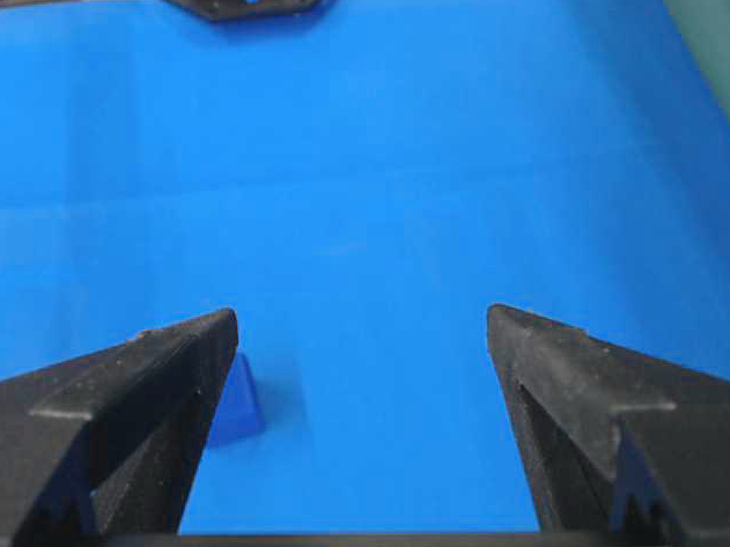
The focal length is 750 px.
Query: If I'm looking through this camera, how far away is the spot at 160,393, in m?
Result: Its depth is about 0.12m.
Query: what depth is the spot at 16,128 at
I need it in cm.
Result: The depth is 60cm.
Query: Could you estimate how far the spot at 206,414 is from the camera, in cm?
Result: 15cm from the camera.
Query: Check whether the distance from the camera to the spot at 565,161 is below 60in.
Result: Yes
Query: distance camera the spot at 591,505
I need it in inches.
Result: Depth: 5in.
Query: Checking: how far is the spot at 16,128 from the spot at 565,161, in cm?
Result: It's about 43cm.
